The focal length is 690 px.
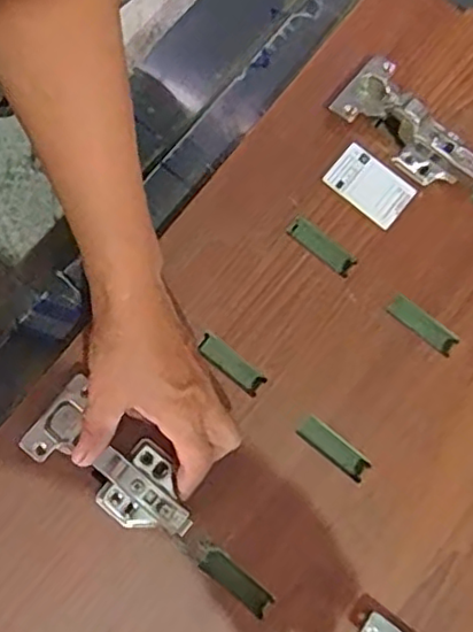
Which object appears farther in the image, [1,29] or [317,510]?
[317,510]

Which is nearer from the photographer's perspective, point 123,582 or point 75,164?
point 75,164

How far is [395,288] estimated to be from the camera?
52.1 cm

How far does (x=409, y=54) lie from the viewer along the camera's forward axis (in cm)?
56.3

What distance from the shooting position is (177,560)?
1.540 ft

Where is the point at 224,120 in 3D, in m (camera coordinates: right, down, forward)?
(-0.011, -0.153, 0.536)

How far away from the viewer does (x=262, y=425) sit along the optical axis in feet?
1.606

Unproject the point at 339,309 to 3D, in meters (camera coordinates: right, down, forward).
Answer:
(0.070, -0.006, 0.512)

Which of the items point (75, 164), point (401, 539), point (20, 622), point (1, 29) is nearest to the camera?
point (1, 29)

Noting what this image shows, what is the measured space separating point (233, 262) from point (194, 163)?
84mm

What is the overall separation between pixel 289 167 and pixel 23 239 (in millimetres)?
244

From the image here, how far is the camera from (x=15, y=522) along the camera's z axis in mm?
454

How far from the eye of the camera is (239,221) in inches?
20.39

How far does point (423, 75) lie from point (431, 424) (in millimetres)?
269

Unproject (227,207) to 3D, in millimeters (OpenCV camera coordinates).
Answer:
(-8, -82, 519)

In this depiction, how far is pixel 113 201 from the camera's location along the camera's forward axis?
36.2 centimetres

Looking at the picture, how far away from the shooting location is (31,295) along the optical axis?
0.588 m

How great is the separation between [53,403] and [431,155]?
1.069 feet

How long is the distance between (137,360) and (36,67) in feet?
0.569

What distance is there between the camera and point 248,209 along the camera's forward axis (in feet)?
1.707

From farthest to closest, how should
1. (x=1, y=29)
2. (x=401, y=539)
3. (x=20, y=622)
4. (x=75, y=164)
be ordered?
(x=401, y=539)
(x=20, y=622)
(x=75, y=164)
(x=1, y=29)

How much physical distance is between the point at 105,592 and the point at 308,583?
0.133 m

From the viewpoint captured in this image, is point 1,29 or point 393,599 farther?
point 393,599
